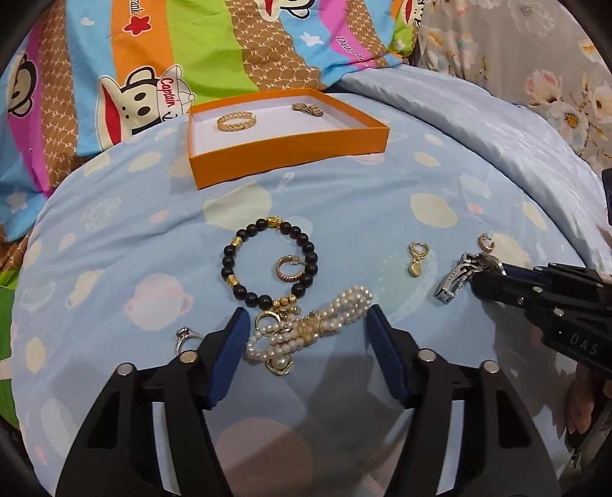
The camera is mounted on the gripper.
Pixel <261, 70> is 0.040 m above the bed.
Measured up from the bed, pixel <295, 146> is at 0.020 m.
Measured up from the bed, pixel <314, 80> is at 0.020 m.
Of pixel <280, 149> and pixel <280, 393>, pixel <280, 393> is lower.
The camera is 0.119 m above the bed.
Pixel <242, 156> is 0.021 m above the bed.
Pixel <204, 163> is 0.024 m above the bed.
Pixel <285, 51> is 0.083 m above the bed.
